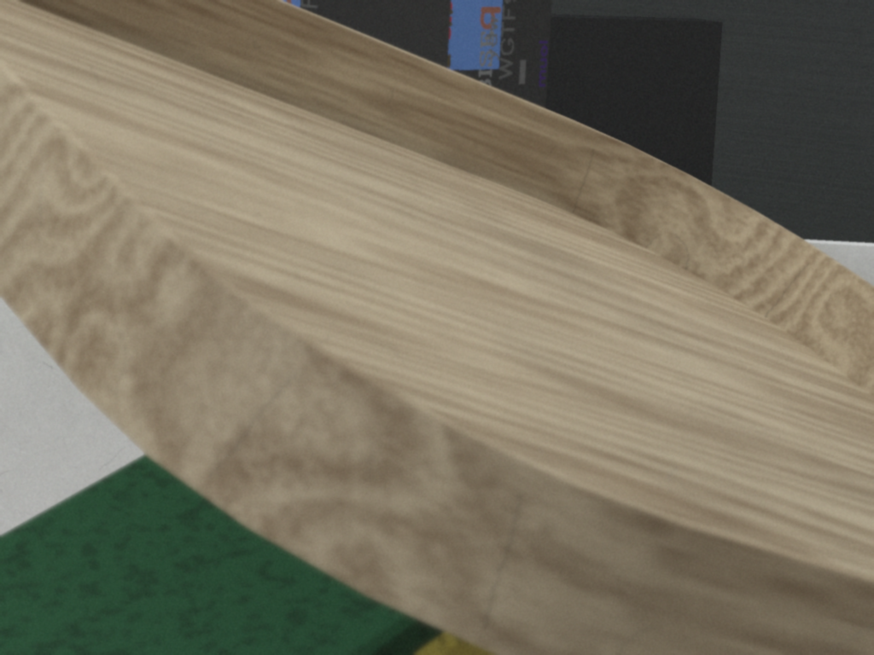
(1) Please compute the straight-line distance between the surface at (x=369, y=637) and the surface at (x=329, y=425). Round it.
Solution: 6 cm
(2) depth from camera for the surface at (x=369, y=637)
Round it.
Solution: 34 cm
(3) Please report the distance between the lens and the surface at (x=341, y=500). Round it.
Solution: 29 cm
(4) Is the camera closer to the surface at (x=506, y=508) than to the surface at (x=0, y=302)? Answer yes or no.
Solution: yes
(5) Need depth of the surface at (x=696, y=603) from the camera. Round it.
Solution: 31 cm
